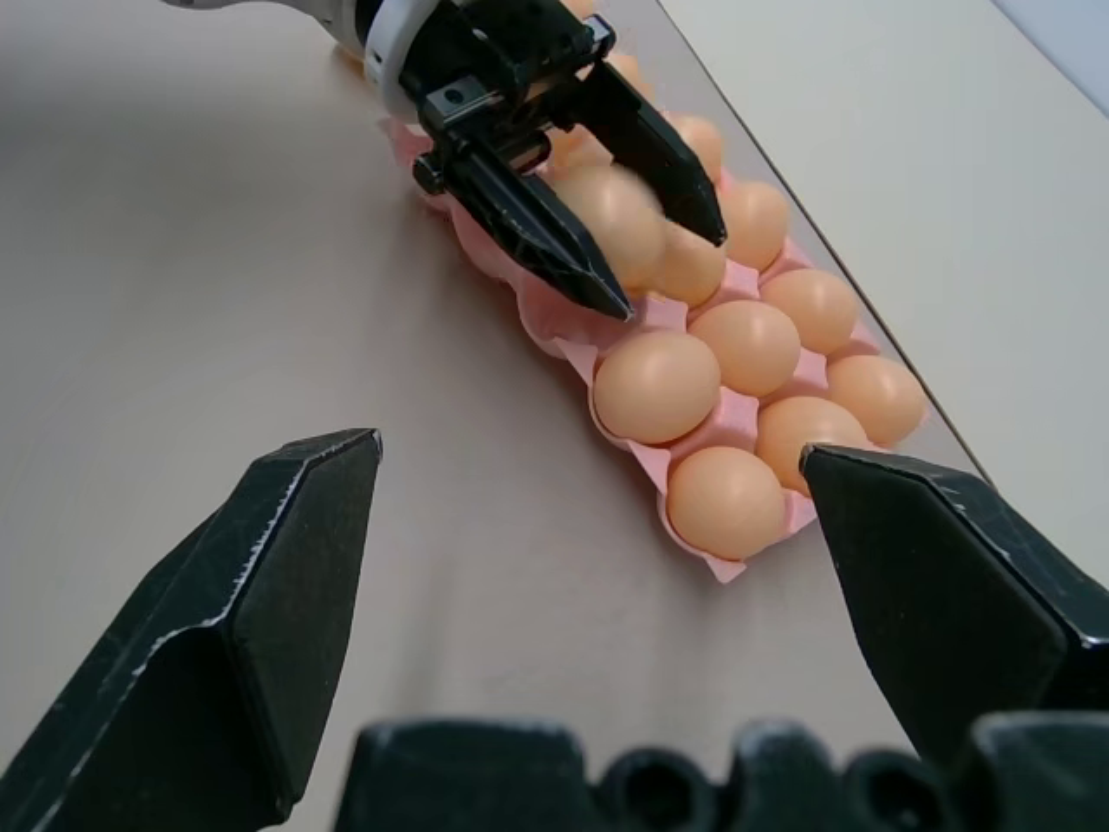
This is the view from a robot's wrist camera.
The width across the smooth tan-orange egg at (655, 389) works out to 44 mm.
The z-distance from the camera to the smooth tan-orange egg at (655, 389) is 230 mm.
